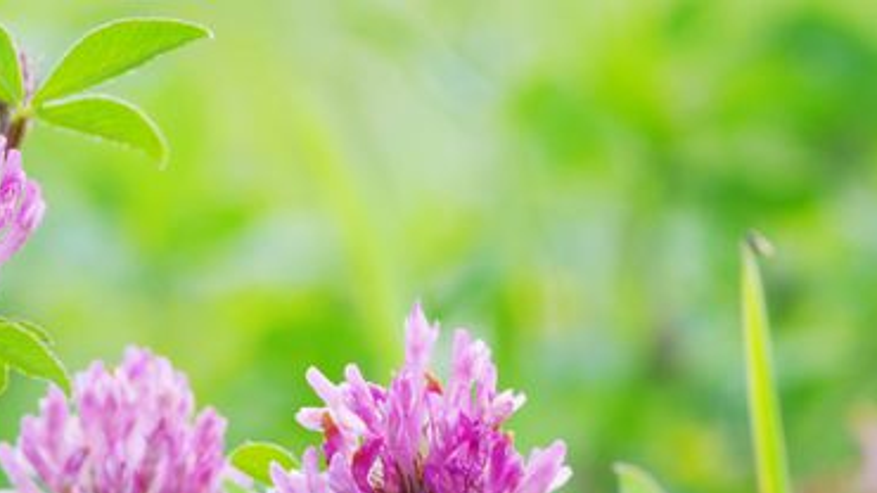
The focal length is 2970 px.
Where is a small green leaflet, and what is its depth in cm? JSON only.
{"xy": [114, 53], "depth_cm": 32.6}
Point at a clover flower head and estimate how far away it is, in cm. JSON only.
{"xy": [427, 463], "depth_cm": 30.3}
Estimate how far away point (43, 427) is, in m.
0.340
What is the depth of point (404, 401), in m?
0.304
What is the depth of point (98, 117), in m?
0.331
